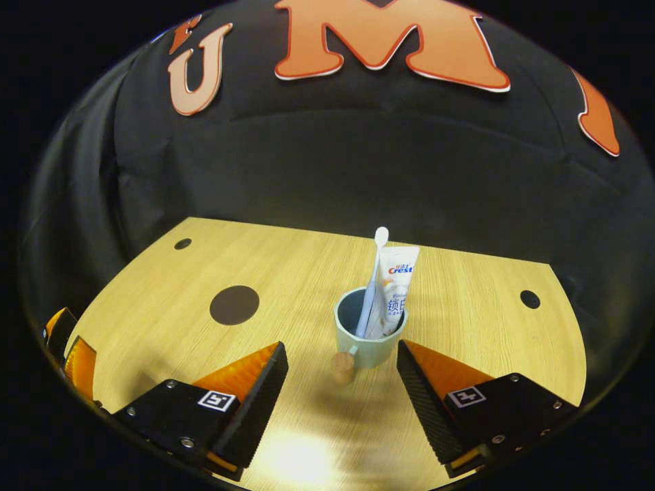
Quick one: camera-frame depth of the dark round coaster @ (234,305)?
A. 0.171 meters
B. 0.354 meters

B. 0.354 meters

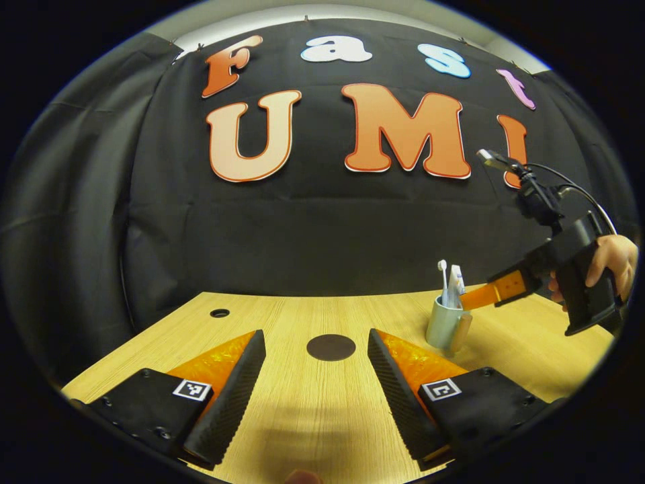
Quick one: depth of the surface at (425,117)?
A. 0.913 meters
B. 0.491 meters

B. 0.491 meters

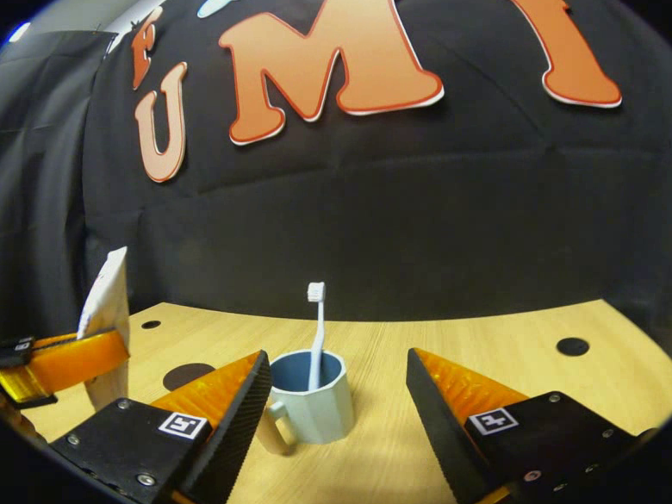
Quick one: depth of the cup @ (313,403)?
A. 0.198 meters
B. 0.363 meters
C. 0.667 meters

A. 0.198 meters

